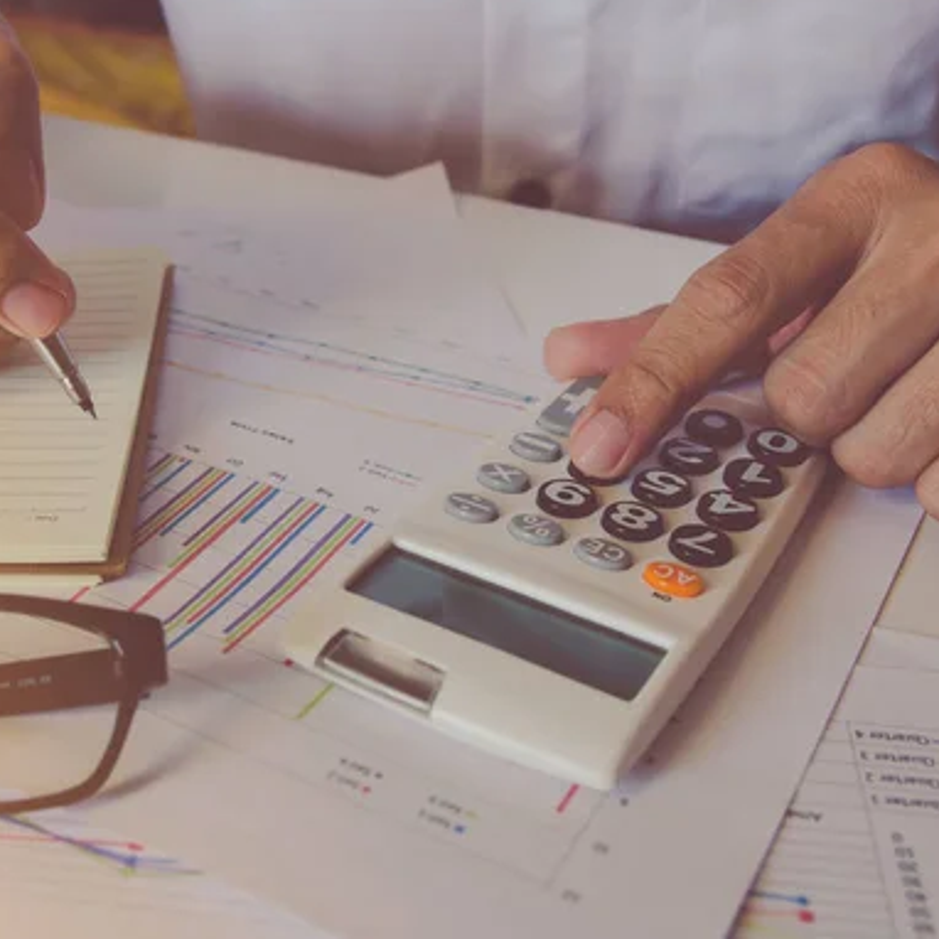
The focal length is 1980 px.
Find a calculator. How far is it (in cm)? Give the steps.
Pixel: (564, 586)
Endpoints: (337, 684), (824, 463)
Apparent span = √((824 - 337)² + (684 - 463)²) = 535 px
Real span ≈ 10.2 cm
Depth = focal length · real span / apparent span = 1980 · 10.2 / 535 = 37.7 cm
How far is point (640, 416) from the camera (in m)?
0.406
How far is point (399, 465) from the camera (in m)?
0.431
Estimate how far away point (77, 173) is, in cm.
58.0
